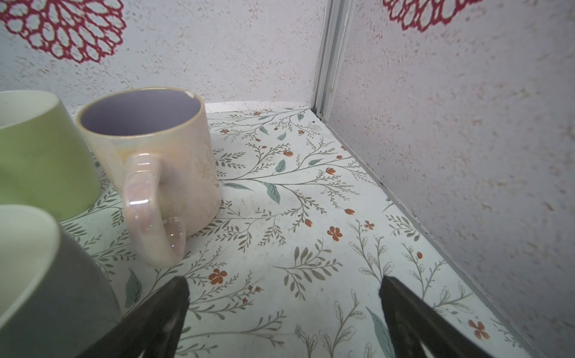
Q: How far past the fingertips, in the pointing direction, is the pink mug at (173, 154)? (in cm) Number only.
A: 7.4
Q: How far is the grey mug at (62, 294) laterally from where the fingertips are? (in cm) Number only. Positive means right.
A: -10.2
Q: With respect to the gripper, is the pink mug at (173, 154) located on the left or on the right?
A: left
